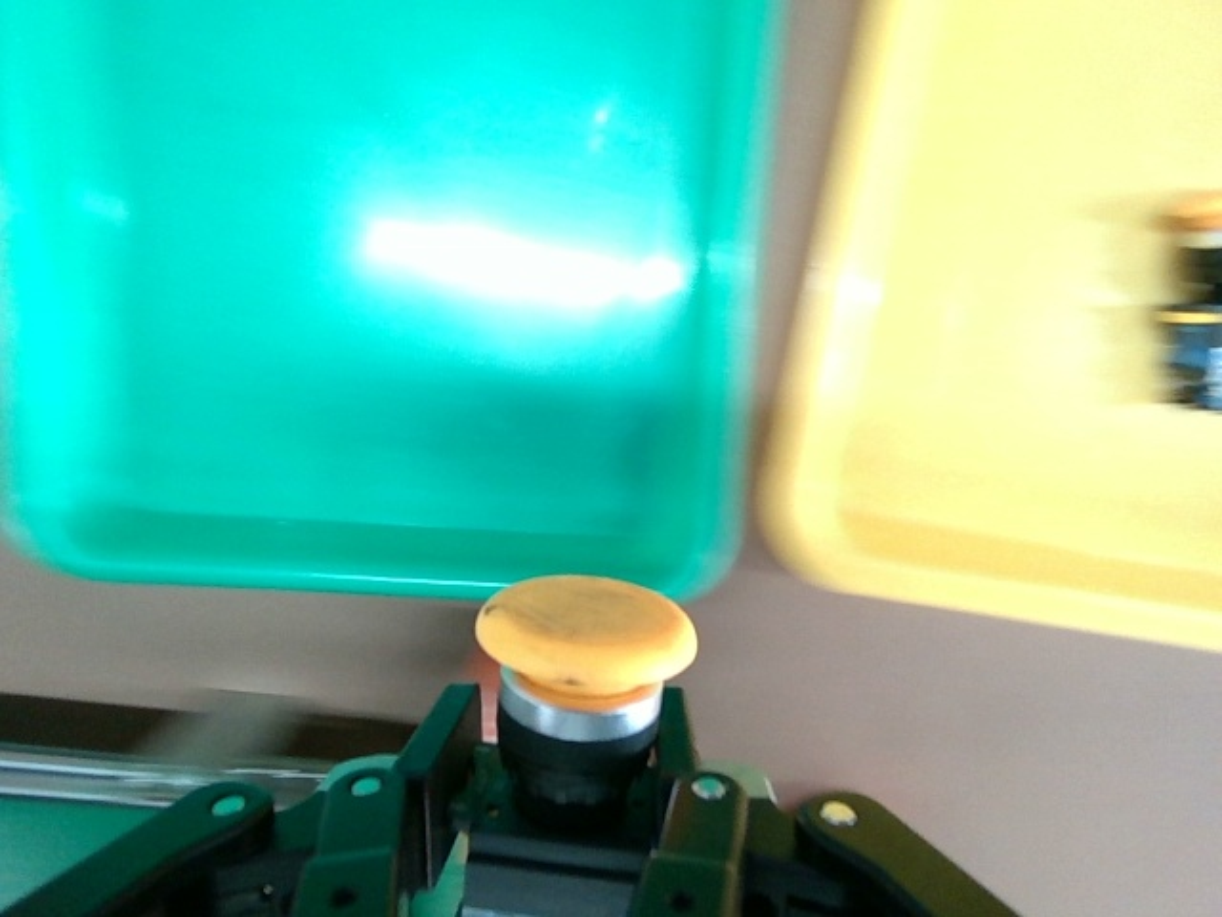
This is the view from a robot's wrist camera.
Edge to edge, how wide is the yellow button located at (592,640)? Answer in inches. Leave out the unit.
1.5
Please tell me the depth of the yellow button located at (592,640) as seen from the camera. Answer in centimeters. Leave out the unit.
12.6
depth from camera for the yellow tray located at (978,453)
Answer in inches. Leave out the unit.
11.5
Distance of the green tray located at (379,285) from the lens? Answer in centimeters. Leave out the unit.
27.1
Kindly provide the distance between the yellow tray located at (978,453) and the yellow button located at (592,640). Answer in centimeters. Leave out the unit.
22.6
